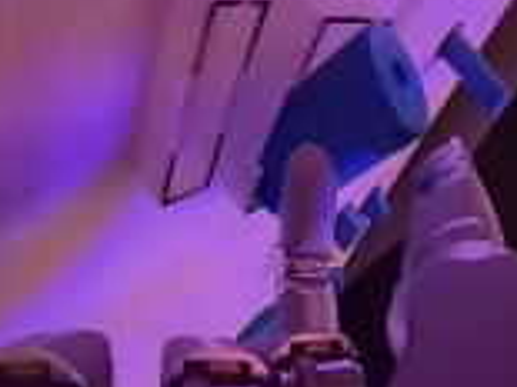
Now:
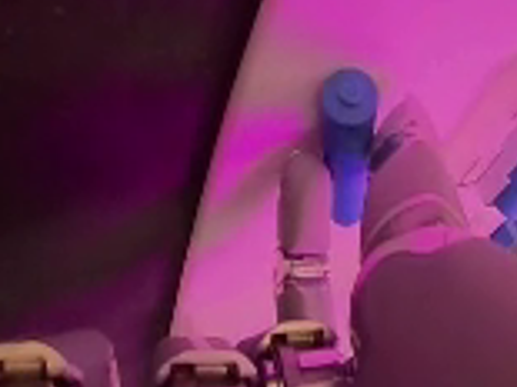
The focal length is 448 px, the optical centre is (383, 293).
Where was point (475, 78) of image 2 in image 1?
[93, 30]
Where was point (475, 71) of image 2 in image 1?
[85, 19]
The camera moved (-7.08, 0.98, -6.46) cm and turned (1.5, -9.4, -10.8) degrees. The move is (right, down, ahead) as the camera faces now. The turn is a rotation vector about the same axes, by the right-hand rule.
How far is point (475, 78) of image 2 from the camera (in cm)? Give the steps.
Match in image 1: (93, 30)
Lens distortion: too large to triangulate
Estimated depth ≈ 15.0 cm
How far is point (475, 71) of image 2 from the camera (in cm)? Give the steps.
Match in image 1: (85, 19)
Lens distortion: too large to triangulate
Estimated depth ≈ 14.7 cm
